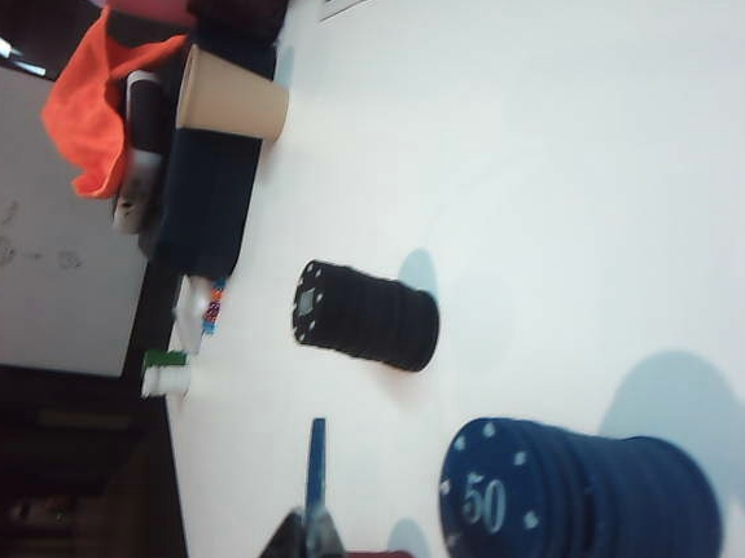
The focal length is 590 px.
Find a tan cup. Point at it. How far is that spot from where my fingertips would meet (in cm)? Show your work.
Where the fingertips would meet: at (308, 514), depth ≈ 9.6 cm
Tan cup: at (224, 99), depth ≈ 54.1 cm
Forward = object depth - fingertip depth = 54.1 - 9.6 = 44.5 cm
Right of the fingertips ≈ -11.8 cm
Down from the fingertips ≈ -20.8 cm
Distance = √(forward² + right² + down²) = √(44.5² + (-11.8)² + (-20.8)²) = 50.5 cm
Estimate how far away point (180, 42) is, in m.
0.71
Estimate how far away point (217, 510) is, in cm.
54.9
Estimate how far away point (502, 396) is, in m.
0.22
